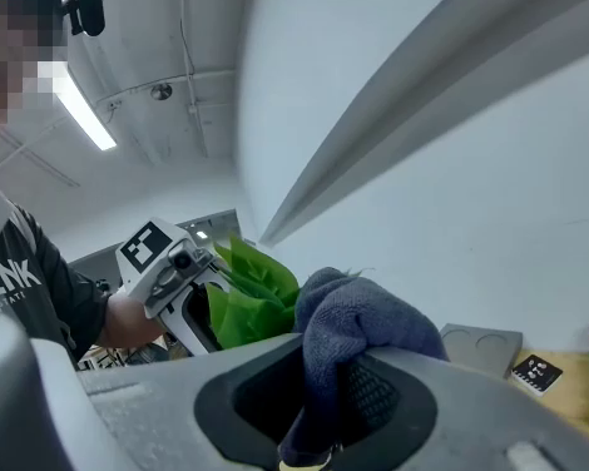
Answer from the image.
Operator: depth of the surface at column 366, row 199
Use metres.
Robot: 0.706 m.
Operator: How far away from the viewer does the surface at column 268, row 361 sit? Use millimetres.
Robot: 71 mm.
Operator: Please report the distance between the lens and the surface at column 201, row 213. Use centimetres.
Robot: 303.8 cm.
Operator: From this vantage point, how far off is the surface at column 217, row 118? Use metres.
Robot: 2.297 m.
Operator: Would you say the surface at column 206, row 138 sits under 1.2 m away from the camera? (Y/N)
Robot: N.
